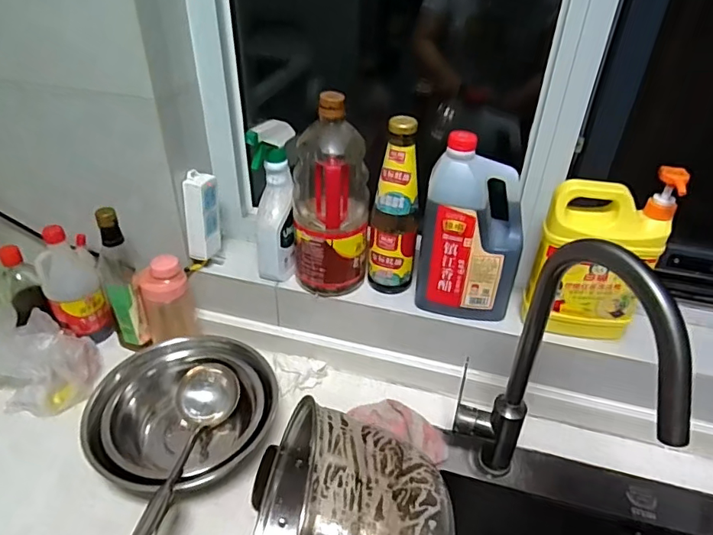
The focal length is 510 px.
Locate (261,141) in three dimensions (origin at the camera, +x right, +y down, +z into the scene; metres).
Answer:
(-0.128, -0.170, 0.683)

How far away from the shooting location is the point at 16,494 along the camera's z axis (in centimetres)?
65.7

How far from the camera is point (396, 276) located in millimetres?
771

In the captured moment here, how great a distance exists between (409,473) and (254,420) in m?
0.29

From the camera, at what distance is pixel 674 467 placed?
71.2 centimetres

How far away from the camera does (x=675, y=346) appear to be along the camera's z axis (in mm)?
391

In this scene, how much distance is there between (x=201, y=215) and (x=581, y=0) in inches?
22.45

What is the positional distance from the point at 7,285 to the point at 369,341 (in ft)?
1.97

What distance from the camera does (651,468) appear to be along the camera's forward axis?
27.95 inches

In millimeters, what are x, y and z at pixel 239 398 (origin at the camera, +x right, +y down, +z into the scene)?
(-173, 193, 749)

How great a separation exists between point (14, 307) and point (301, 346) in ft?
1.50

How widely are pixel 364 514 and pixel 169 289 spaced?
466 millimetres

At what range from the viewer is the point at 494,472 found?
70.1 cm

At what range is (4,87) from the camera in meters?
0.77

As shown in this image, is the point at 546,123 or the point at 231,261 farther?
the point at 231,261

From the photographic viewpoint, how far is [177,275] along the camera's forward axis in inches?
29.64

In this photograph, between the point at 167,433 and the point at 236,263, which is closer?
the point at 167,433

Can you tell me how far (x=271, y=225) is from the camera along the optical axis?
2.456 feet

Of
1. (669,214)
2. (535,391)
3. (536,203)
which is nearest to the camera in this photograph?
(669,214)

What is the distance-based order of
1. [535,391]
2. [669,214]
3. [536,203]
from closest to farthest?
[669,214] < [536,203] < [535,391]

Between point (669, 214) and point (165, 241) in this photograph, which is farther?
point (165, 241)

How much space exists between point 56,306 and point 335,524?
0.62 m

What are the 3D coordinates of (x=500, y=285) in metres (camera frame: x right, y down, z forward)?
(0.201, 0.025, 0.712)
